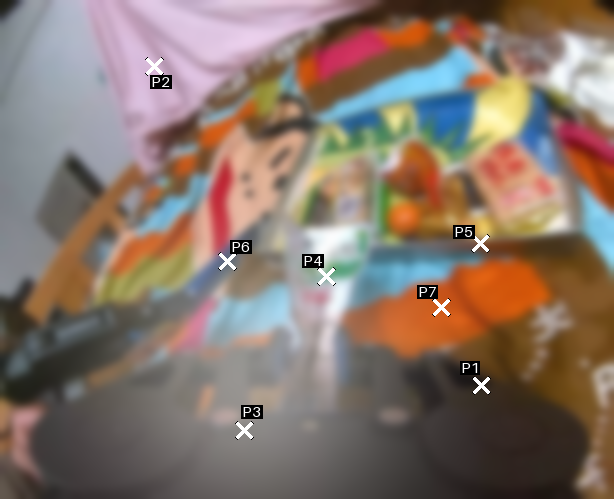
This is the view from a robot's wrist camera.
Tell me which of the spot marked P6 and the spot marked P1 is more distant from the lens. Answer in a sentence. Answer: Depth comparison of the spot marked P6 and the spot marked P1: the farther is the spot marked P6.
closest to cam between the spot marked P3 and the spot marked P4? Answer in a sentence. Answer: Weighing the spot marked P3 against the spot marked P4 for camera distance, the nearer is the spot marked P3.
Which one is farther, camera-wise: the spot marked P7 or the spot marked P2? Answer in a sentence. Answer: Between the spot marked P2 and the spot marked P7, the one that lies farther from the camera is the spot marked P2.
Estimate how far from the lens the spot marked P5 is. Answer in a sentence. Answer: From the viewpoint of this photo, the spot marked P5 is 194 mm away.
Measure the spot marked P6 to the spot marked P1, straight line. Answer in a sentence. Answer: The straight-line distance between the spot marked P6 and the spot marked P1 is 224 mm.
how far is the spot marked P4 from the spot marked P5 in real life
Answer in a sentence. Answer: The straight-line distance between the spot marked P5 and the spot marked P4 is 139 mm.
